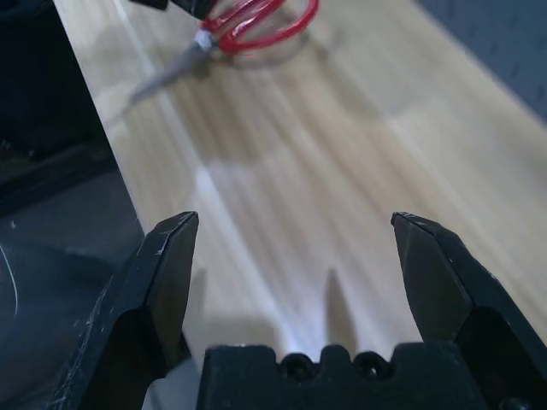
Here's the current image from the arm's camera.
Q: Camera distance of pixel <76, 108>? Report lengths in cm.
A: Depth: 82.6 cm.
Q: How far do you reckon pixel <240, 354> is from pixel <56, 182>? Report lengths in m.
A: That's roughly 0.919 m.
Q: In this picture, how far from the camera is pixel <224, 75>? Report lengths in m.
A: Somewhere near 0.269 m.
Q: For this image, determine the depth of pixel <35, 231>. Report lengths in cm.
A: Maybe 82.8 cm.
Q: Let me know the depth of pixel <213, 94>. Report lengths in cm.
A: The camera is 26.0 cm from pixel <213, 94>.
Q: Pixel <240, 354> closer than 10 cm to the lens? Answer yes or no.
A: yes
